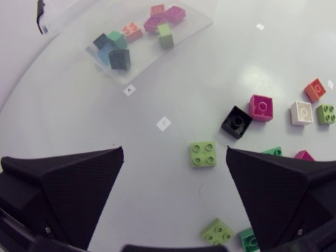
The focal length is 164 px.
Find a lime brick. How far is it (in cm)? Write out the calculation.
Position in the image: (202, 153)
Edge pixels: (190, 154), (215, 153)
Size in the image = sqrt((215 - 190)^2 + (154 - 153)^2) = 25 px
True size ≈ 3.1 cm
Distance from the camera = focal length * true size / size in the image = 164 * 3.1 / 25 = 20.3 cm
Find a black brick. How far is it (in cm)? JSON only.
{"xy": [237, 122], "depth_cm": 21.0}
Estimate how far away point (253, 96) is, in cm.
21.0
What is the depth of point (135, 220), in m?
0.193
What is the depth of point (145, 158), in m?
0.225
